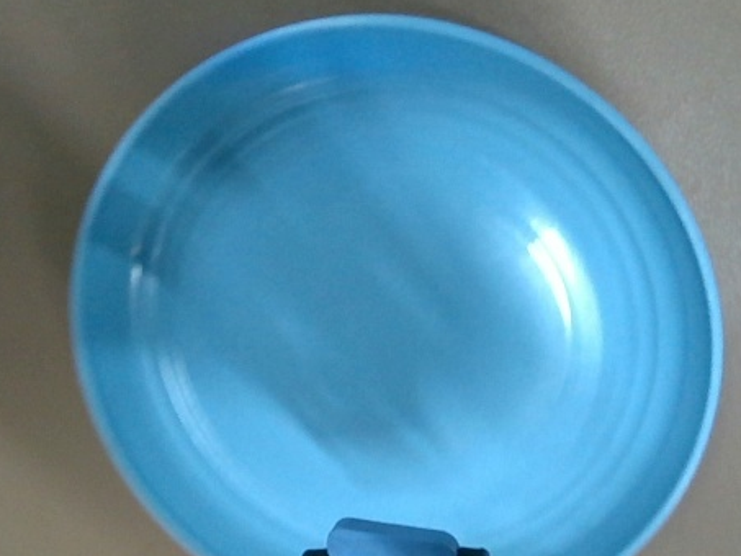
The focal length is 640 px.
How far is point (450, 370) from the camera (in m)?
0.21
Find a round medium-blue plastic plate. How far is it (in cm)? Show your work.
Location: (398, 306)
Endpoints: (70, 300), (721, 321)
Size in the image = sqrt((721 - 70)^2 + (321 - 300)^2) = 651 px
Real size: about 19.3 cm
Distance = focal length * real size / size in the image = 640 * 19.3 / 651 = 19.0 cm
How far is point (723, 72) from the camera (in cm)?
17.6
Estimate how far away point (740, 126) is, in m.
0.18
